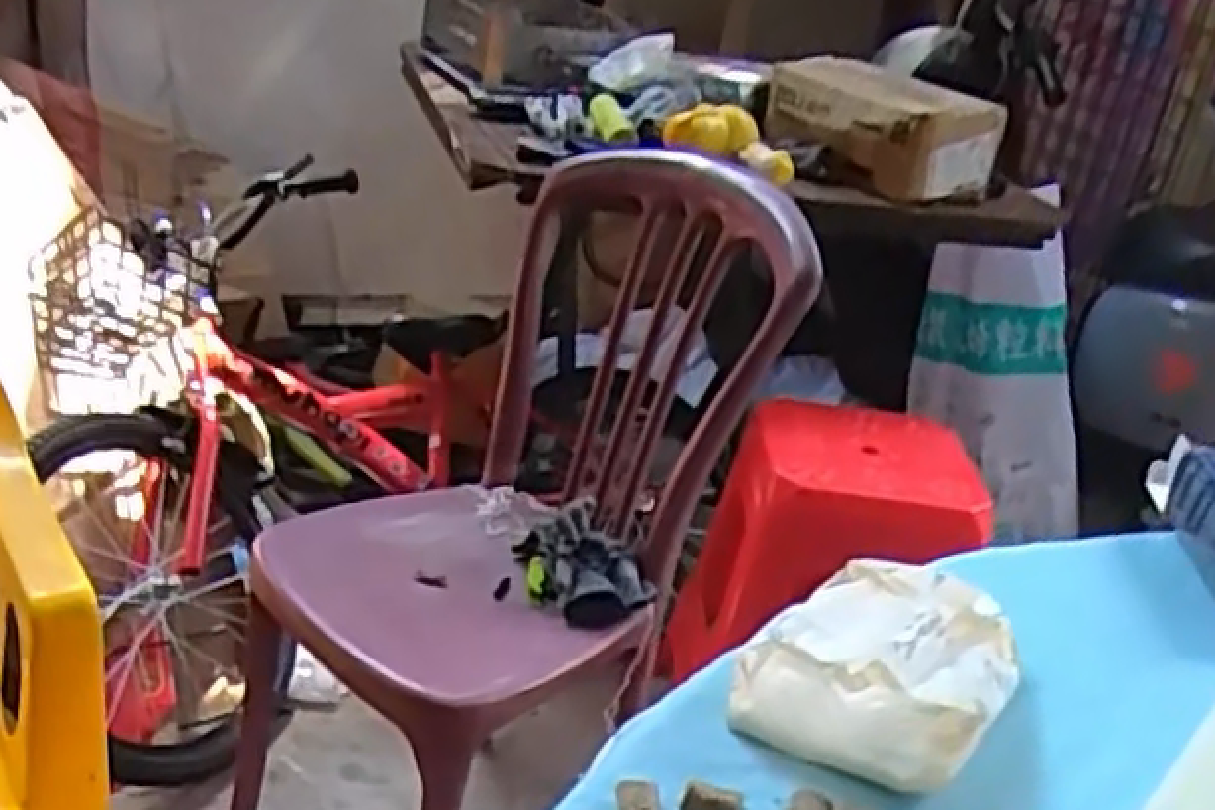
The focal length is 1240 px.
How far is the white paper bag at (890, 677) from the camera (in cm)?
56.6
